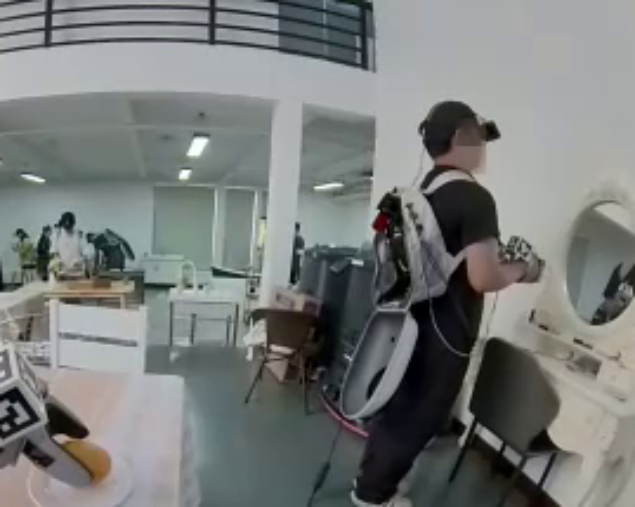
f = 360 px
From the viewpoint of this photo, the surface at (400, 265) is 1.46 m away.
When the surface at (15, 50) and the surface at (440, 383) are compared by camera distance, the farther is the surface at (15, 50).
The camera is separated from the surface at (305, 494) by 1.46 m.
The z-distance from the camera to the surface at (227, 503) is 1.28 m.
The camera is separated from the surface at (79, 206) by 4.49 m.
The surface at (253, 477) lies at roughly 1.51 m from the camera.
